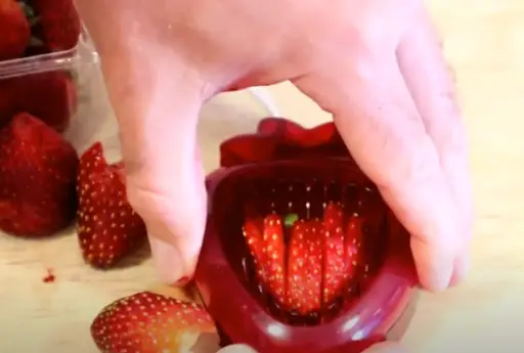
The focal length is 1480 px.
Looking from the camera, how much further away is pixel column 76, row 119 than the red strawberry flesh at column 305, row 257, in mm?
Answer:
76 millimetres behind.
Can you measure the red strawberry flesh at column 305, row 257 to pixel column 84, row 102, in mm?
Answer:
About 125 millimetres.
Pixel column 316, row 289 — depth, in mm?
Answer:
It's about 464 millimetres away.
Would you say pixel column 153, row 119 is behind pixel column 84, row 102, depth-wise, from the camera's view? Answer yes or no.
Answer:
no
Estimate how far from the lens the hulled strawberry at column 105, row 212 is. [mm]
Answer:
Somewhere near 487 millimetres.
